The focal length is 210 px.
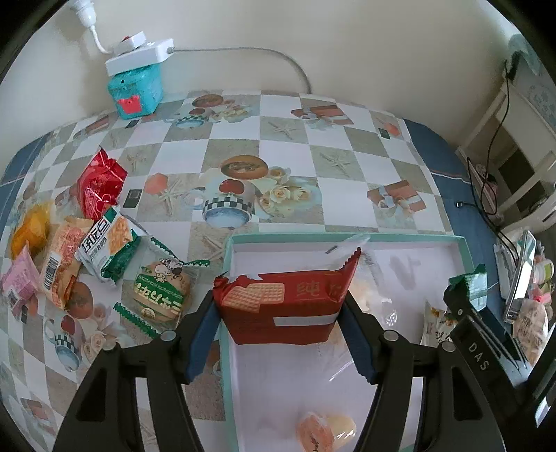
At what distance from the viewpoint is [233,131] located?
256mm

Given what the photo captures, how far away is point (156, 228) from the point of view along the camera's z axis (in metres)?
0.186

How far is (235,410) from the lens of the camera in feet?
0.418

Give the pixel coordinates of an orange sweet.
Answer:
(316,433)

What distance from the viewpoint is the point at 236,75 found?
286 mm

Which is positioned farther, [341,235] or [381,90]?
[381,90]

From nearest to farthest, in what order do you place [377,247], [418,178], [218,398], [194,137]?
[218,398] < [377,247] < [194,137] < [418,178]

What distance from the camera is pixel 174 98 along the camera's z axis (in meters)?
0.287

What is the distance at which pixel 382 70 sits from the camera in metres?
0.269

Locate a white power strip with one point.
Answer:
[140,57]

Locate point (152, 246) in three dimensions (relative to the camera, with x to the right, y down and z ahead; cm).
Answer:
(-11.4, 0.7, 17.2)

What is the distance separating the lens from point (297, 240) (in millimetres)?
177

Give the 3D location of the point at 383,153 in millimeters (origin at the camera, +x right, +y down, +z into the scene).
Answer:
(164, -132, 281)

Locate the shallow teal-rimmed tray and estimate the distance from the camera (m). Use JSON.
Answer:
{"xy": [348, 238], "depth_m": 0.183}

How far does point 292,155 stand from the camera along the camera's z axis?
0.817 ft

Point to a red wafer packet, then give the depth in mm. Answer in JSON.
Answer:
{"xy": [285, 306], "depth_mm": 90}

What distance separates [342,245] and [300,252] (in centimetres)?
4.0

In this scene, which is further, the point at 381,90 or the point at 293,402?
the point at 381,90

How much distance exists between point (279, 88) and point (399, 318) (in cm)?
39.8

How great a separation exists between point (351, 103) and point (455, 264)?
32.3cm

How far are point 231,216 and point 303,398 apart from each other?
178 mm
